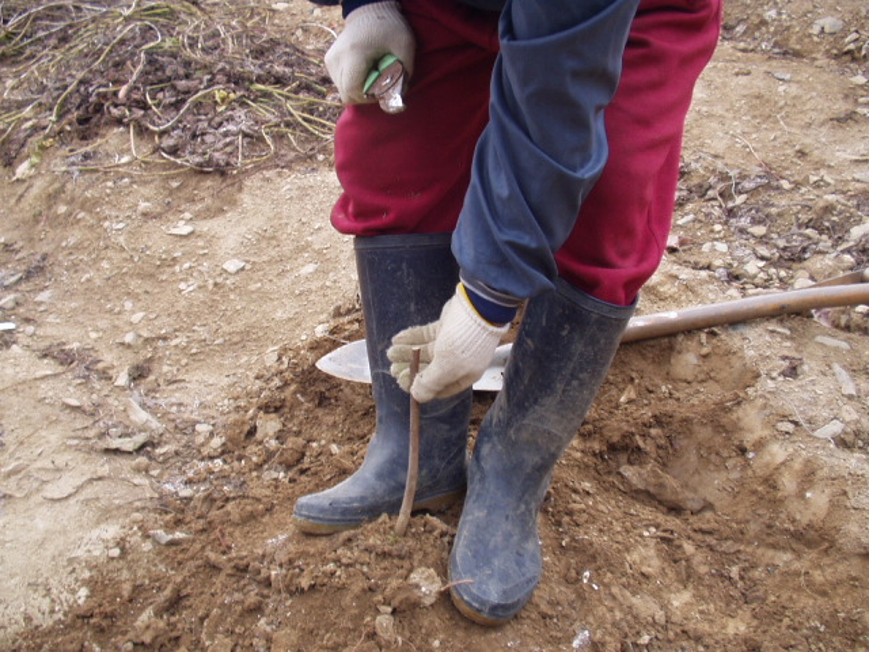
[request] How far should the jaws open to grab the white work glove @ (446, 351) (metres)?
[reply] 0.08
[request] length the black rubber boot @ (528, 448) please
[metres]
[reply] 0.41
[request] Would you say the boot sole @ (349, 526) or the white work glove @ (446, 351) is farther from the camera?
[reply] boot sole
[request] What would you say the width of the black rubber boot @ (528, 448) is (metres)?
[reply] 0.10
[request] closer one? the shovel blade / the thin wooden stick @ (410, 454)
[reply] thin wooden stick
